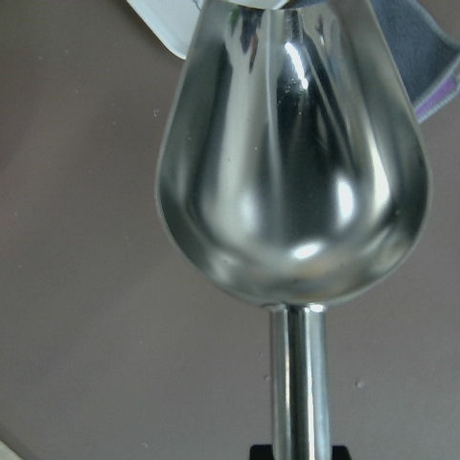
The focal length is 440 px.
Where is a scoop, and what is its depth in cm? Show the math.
Location: (292, 187)
Edges: (168, 230), (420, 230)
Span in pixels = 420 − 168 = 252 px
Actual span ≈ 8.7 cm
Distance = focal length × actual span / span in pixels = 440 × 8.7 / 252 = 15.2 cm
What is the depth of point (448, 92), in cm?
32.8
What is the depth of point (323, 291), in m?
0.133
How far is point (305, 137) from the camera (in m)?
0.148
